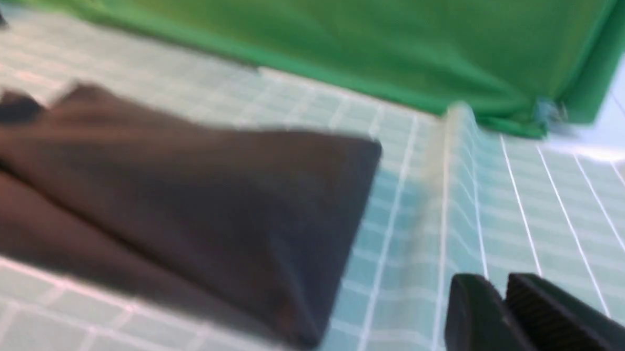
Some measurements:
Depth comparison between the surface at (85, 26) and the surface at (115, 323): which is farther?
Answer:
the surface at (85, 26)
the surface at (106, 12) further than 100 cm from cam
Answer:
no
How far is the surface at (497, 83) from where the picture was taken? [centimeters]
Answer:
65.5 cm
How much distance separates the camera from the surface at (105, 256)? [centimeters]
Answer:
32.8 cm
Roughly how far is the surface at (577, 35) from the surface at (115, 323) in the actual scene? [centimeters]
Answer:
60.8 cm
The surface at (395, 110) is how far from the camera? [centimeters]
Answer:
66.8 cm
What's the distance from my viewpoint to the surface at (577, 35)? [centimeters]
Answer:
59.9 cm
